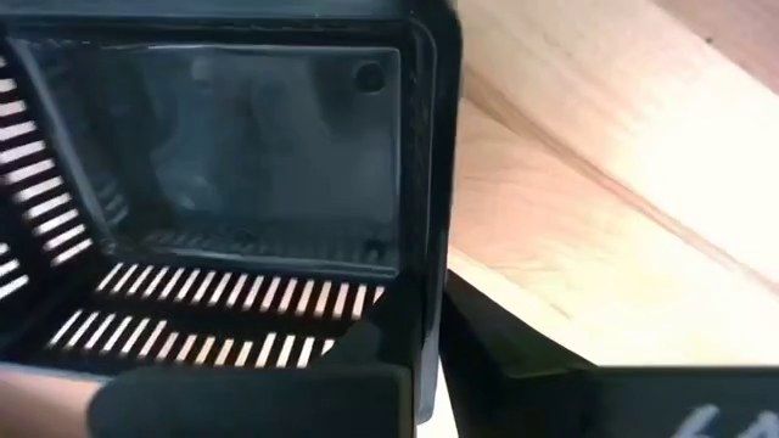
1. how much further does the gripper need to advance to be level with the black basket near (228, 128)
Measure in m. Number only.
0.046
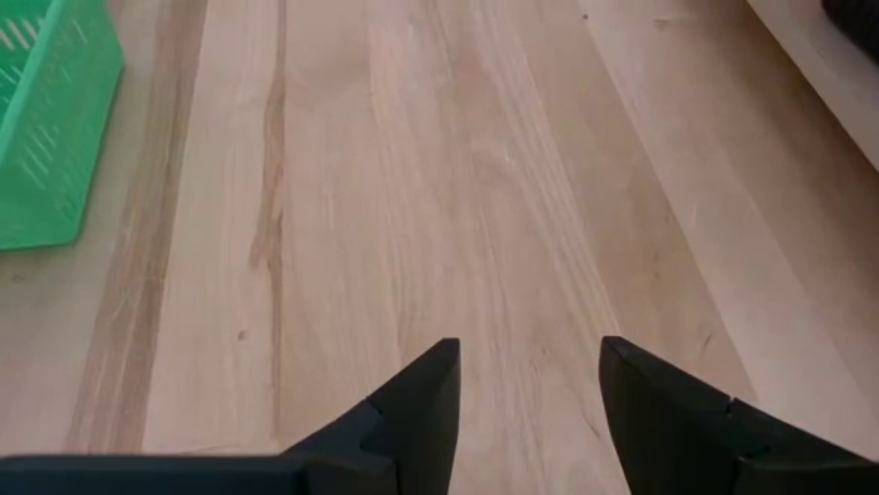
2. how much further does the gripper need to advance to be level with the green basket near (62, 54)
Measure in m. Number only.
0.129
